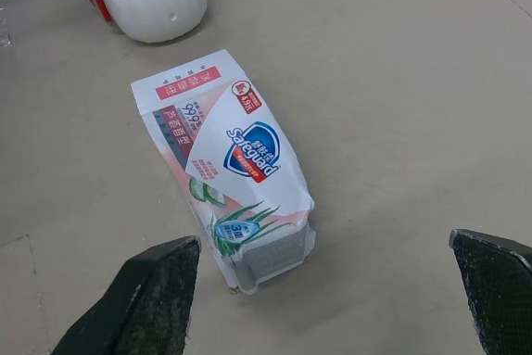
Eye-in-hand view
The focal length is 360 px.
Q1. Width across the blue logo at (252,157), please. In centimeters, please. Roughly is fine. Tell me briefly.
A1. Edge to edge, the blue logo at (252,157) spans 2 cm.

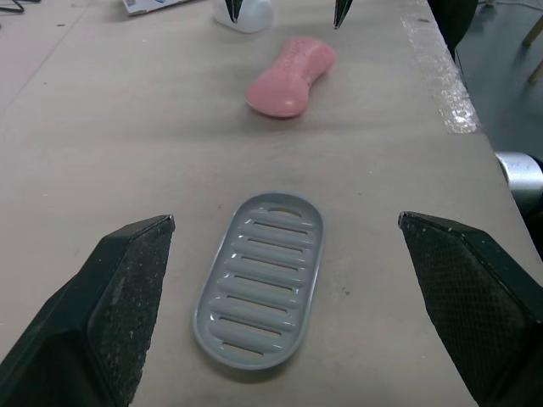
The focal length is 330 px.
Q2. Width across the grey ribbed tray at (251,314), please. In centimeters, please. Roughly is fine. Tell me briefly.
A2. Edge to edge, the grey ribbed tray at (251,314) spans 6 cm.

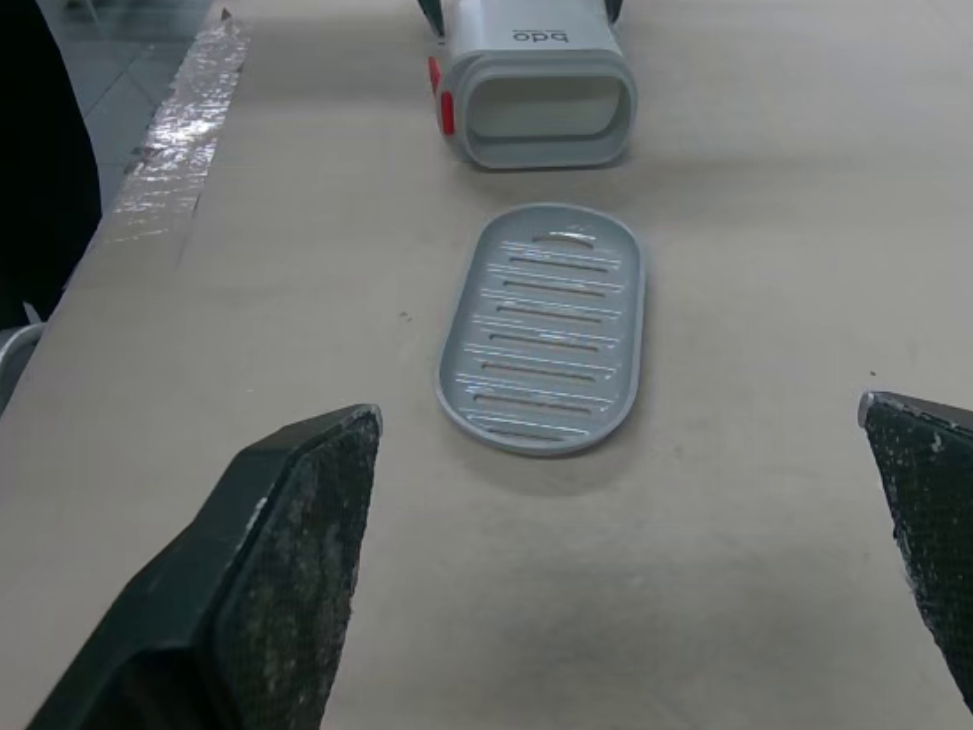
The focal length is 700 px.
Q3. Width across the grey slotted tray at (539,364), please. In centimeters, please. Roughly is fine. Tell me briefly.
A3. Edge to edge, the grey slotted tray at (539,364) spans 6 cm.

